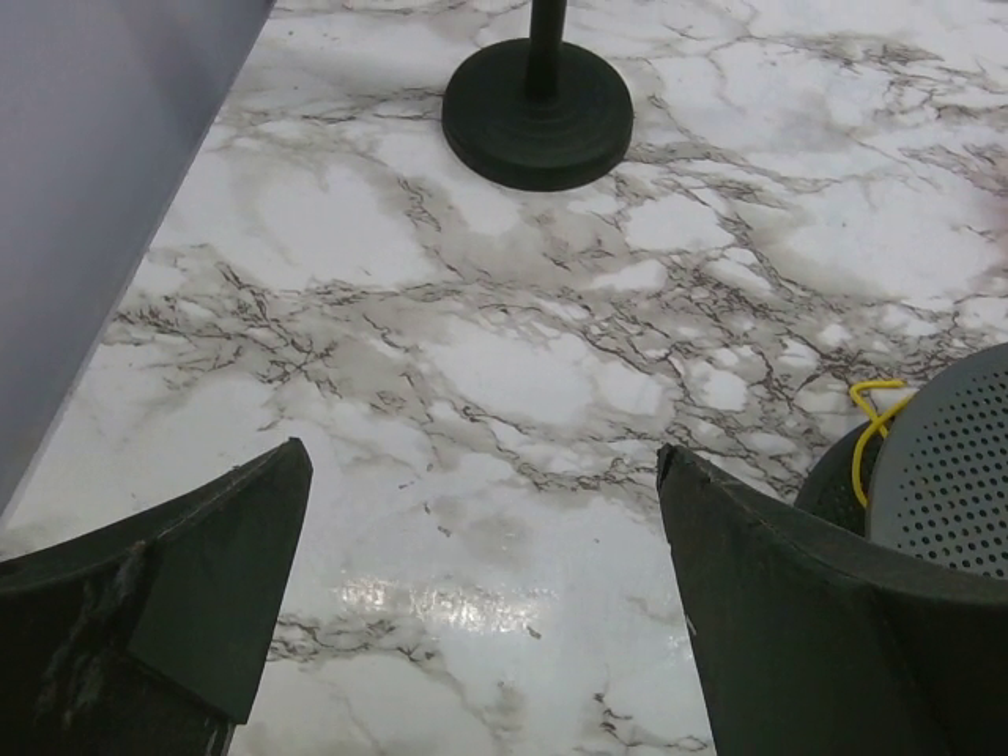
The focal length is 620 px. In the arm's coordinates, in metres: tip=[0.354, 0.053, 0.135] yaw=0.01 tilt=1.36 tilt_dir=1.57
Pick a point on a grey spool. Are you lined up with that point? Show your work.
Grey spool: pixel (939, 479)
Where the gripper would land if lowered straight down: (479, 564)
Gap right in the image: about 0.154 m
Gap up in the image: about 0.014 m
Image right, in the arm's axes = (cos(yaw), sin(yaw)) = (cos(0.01), sin(0.01)) = (1.000, 0.010)
Image up, in the arm's axes = (-sin(yaw), cos(yaw)) = (-0.010, 1.000)
Move = gap right * image right + gap up * image up = 0.154 * (1.000, 0.010) + 0.014 * (-0.010, 1.000) = (0.154, 0.016) m
Target = tip + move = (0.354, 0.053) + (0.154, 0.016) = (0.508, 0.069) m
Distance to move = sqrt(0.154^2 + 0.016^2) = 0.155 m
Lined up (within 0.02 m)? 0.155 >= 0.02, so no
